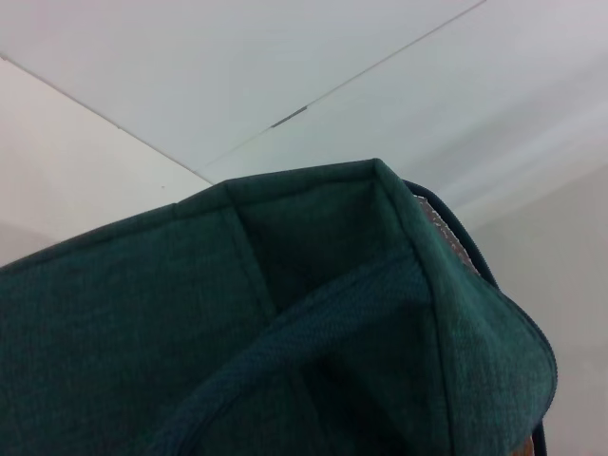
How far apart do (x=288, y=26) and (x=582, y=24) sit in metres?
0.363

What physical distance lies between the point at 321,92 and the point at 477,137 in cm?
34.5

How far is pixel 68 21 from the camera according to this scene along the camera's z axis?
1.170 ft

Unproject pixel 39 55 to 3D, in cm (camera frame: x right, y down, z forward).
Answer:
(-16.4, -11.1, 37.2)

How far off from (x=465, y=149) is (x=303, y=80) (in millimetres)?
392

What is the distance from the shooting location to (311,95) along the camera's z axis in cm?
53.2

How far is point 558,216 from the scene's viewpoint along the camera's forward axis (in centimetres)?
133.8

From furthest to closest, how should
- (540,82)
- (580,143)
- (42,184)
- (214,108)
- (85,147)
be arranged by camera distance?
(580,143) → (540,82) → (214,108) → (85,147) → (42,184)

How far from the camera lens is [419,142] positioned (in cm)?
73.5

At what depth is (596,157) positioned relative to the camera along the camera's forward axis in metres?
1.183

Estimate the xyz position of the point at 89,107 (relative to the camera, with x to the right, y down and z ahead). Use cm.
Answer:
(-15.7, -9.2, 44.0)

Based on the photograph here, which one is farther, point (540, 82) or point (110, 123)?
point (540, 82)

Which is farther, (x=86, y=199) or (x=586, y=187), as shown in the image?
(x=586, y=187)

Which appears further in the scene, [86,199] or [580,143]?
[580,143]

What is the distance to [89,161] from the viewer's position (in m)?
0.402

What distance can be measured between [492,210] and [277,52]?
0.904 metres

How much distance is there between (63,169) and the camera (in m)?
0.361

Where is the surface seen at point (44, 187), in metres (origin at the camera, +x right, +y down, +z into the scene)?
(-0.144, -0.024, 0.331)

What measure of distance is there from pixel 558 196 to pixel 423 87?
2.862ft

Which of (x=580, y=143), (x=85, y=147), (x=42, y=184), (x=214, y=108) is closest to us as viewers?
(x=42, y=184)

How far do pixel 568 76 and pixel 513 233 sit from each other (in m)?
0.682

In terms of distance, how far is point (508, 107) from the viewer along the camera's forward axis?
747 mm

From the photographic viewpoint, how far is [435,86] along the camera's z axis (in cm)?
61.2
